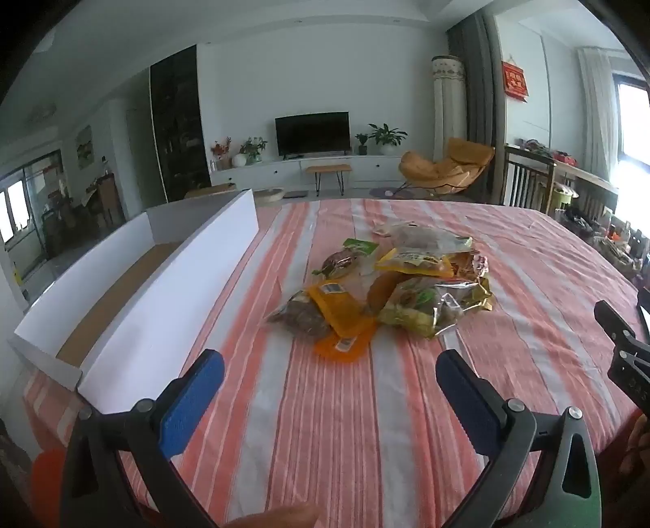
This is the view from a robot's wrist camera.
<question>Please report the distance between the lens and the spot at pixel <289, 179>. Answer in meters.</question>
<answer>2.800</answer>
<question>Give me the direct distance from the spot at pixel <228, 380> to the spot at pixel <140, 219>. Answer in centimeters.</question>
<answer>52.4</answer>
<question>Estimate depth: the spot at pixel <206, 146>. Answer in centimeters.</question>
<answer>262.3</answer>
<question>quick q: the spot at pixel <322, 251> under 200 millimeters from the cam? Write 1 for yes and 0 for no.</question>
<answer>0</answer>
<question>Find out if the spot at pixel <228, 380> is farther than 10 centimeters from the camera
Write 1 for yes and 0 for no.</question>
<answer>1</answer>
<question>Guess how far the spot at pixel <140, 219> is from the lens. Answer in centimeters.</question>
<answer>49.8</answer>
